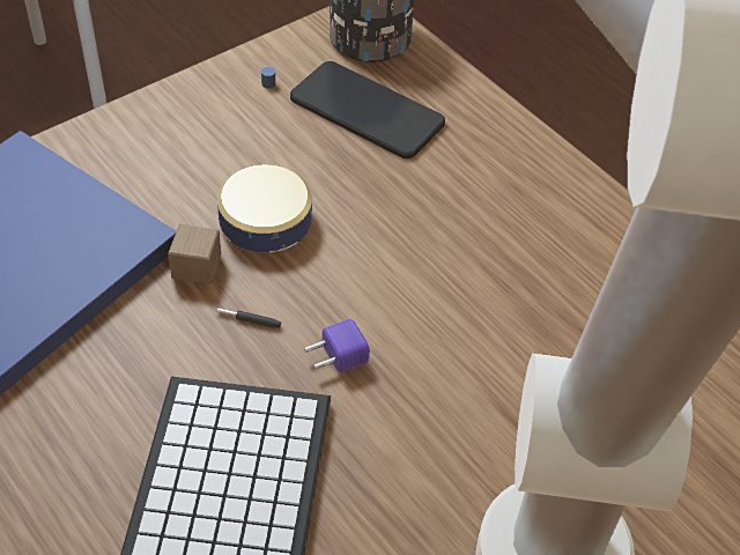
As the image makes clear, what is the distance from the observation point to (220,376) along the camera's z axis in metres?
0.928

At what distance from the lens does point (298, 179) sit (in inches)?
40.45

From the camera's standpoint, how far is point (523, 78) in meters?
2.633

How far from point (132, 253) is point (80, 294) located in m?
0.059

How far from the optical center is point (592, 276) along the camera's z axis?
3.326ft

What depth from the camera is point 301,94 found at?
1.143m

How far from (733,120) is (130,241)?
0.715 meters

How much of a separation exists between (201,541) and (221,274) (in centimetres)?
26.5

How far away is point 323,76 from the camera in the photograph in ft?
3.810

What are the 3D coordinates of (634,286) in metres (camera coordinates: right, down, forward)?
(0.115, 0.004, 0.486)

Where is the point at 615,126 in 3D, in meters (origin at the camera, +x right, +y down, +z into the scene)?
(0.557, -0.342, 2.538)

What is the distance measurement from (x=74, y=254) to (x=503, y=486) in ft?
1.365

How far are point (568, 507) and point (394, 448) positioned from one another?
213 millimetres

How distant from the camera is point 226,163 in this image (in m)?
1.086

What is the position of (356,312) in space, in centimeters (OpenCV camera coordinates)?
(-1.2, 3.1, 97.6)

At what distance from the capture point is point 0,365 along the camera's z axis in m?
0.900

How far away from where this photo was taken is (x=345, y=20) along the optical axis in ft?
3.791

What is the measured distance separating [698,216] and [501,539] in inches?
17.47
